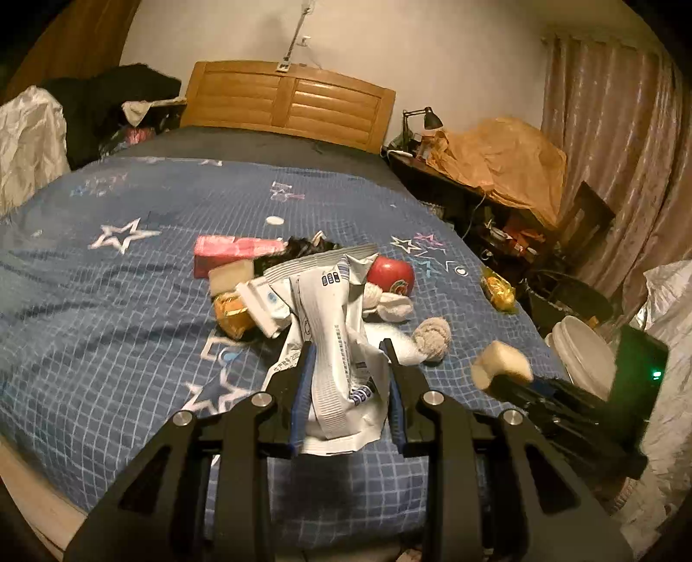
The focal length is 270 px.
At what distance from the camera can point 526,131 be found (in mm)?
1313

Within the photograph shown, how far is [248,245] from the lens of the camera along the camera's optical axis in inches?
13.64

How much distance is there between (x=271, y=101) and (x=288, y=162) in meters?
0.919

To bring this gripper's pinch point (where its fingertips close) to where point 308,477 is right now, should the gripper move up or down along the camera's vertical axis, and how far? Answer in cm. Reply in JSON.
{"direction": "down", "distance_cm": 11.3}

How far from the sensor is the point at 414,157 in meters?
1.721

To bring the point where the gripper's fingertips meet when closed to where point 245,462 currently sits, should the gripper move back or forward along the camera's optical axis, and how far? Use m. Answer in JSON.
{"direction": "back", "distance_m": 0.082}

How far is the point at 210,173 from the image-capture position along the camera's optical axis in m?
0.693

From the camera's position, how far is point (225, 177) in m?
0.683

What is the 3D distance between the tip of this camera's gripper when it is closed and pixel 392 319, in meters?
0.221

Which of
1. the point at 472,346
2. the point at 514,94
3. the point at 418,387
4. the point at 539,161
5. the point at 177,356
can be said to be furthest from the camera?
the point at 514,94

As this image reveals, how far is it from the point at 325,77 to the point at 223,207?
61.72 inches

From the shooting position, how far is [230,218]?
47.7 cm

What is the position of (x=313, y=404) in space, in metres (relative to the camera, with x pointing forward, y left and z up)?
(0.103, 0.015, -0.050)

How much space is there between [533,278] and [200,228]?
132.9 cm

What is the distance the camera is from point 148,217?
1.327 feet

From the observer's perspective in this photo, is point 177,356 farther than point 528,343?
No

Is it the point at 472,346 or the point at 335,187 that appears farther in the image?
the point at 335,187

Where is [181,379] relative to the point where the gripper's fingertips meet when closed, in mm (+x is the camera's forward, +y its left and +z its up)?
(61, 149, -50)

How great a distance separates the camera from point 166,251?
1.080ft

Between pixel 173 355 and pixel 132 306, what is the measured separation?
98mm

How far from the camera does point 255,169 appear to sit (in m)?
0.813

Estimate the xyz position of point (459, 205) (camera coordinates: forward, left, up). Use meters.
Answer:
(1.428, -0.659, 0.474)

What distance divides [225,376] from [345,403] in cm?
15.1

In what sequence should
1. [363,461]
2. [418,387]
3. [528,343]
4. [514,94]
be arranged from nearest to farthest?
[418,387], [363,461], [528,343], [514,94]

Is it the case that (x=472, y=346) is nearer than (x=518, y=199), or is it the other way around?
(x=472, y=346)

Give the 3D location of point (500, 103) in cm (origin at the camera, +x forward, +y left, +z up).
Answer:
(158.5, -129.9, 155.0)

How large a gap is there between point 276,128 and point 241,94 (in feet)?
1.255
